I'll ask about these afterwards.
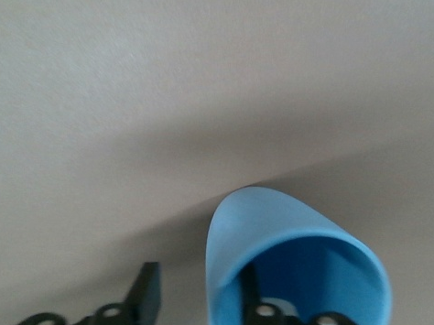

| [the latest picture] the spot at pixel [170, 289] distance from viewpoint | 24.4 centimeters |
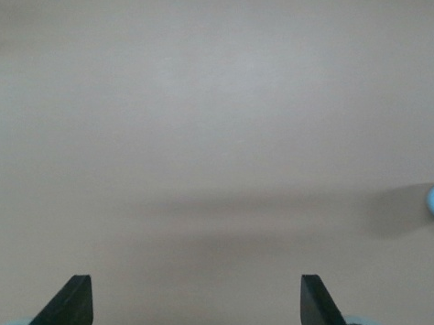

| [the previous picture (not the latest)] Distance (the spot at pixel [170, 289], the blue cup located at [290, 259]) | 8.4 centimeters |
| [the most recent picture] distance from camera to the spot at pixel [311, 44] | 53.1 centimeters |
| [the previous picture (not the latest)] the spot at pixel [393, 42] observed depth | 22.3 centimeters |
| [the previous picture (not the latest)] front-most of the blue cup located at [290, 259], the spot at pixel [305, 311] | the spot at pixel [305, 311] |
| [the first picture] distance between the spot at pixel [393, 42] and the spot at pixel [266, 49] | 8.5 centimeters |
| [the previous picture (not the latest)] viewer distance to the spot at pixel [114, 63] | 20.6 centimeters |
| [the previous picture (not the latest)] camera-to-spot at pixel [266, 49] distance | 21.4 centimeters |
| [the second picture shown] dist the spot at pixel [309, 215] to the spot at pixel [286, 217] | 3.7 centimeters |
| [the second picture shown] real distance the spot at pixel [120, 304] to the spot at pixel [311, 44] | 52.7 centimeters |
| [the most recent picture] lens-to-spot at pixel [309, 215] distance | 57.4 centimeters |
